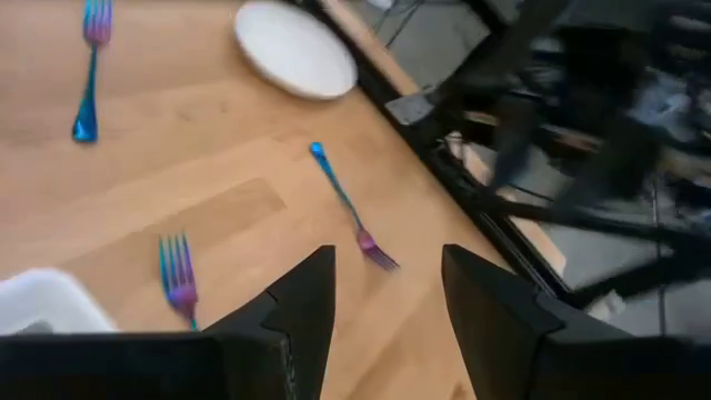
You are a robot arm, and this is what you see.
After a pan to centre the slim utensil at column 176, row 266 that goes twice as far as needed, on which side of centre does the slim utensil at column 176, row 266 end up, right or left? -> Right.
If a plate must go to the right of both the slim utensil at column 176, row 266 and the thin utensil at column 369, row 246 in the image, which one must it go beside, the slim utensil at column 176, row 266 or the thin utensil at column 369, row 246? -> The thin utensil.
